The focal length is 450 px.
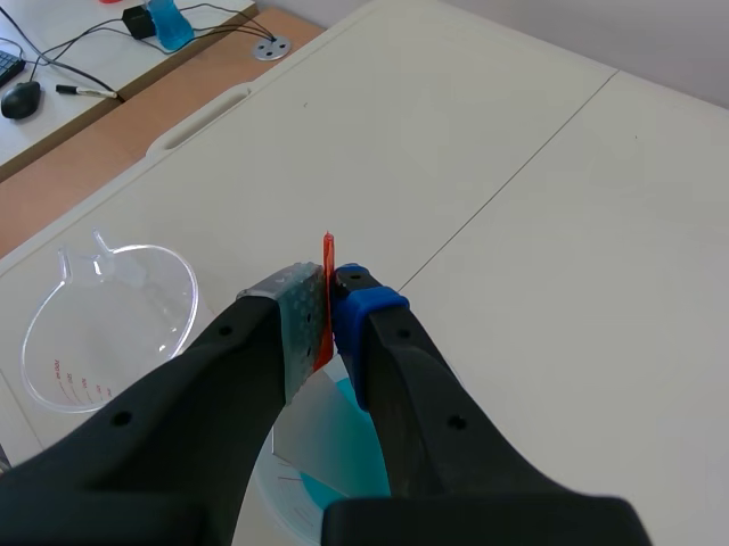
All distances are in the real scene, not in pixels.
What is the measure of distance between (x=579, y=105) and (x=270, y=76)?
0.294 metres

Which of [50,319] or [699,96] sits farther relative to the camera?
[699,96]

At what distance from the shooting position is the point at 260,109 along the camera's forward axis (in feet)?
1.395

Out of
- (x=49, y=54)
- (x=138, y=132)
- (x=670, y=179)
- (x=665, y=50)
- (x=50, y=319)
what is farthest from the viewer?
(x=49, y=54)

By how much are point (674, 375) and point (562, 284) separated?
0.083 meters

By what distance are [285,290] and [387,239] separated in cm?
23.3

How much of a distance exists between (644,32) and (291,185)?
423 millimetres

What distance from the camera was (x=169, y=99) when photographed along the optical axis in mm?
810

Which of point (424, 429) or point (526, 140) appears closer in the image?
point (424, 429)

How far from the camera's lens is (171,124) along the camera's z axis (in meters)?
0.773

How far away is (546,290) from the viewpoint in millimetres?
300

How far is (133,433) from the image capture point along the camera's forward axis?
6.1 centimetres

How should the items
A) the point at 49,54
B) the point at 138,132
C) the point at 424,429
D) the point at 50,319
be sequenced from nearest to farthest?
1. the point at 424,429
2. the point at 50,319
3. the point at 138,132
4. the point at 49,54

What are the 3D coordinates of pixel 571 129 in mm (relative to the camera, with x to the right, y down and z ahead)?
(166, -118, 367)

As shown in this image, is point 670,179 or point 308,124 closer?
point 670,179

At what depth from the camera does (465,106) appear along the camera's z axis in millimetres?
395

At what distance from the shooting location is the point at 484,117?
1.265 feet

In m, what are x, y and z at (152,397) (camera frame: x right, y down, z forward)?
(-0.034, 0.020, 0.068)

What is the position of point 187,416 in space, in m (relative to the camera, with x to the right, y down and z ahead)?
(-0.029, 0.023, 0.069)

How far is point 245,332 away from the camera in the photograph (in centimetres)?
8.8

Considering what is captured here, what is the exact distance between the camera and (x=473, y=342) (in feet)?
0.944

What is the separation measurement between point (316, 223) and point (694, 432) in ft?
0.914

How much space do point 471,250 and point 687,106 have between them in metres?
0.229
